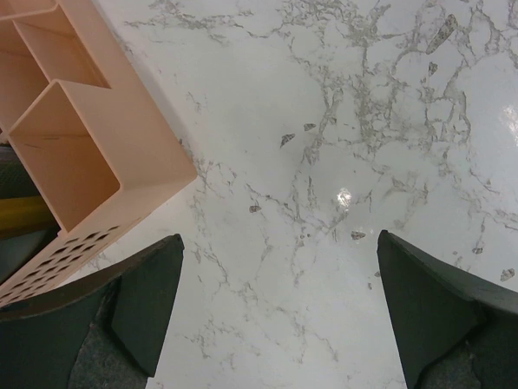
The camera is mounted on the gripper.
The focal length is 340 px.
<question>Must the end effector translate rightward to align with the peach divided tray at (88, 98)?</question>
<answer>no</answer>
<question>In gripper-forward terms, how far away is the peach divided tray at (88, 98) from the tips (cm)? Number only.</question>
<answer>11.5</answer>
